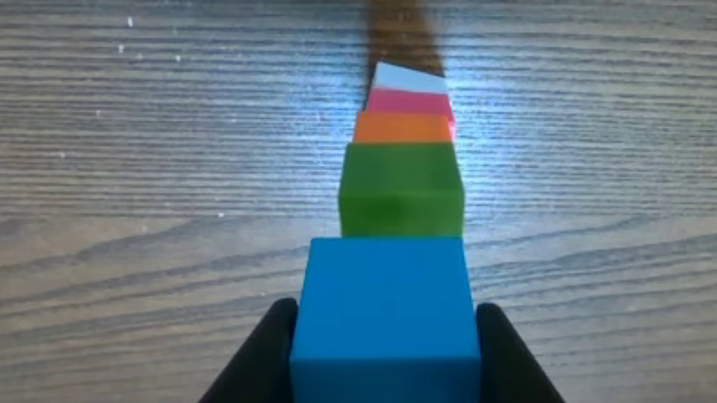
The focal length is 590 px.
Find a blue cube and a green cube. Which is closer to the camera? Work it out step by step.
Blue cube: pixel (383, 360), depth: about 7.9 cm
Green cube: pixel (403, 194), depth: about 12.1 cm
Compare the depths: 7.9 < 12.1
Closer: blue cube
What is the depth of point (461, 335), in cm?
8.3
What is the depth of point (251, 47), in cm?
21.1
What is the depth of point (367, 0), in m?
0.21
